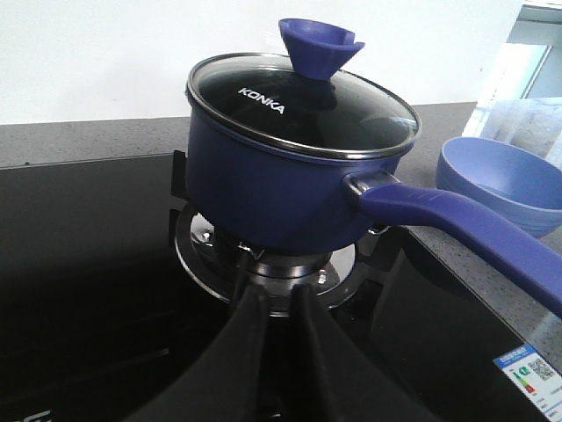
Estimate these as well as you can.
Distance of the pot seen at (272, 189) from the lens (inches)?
It's about 10.5 in away.
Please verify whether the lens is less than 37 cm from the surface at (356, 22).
No.
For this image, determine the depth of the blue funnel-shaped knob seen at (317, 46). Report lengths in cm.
Close to 26.6 cm.
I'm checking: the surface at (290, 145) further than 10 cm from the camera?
Yes.
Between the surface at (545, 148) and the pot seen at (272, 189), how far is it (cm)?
Close to 61.2 cm.
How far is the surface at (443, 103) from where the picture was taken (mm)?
Around 821 mm.
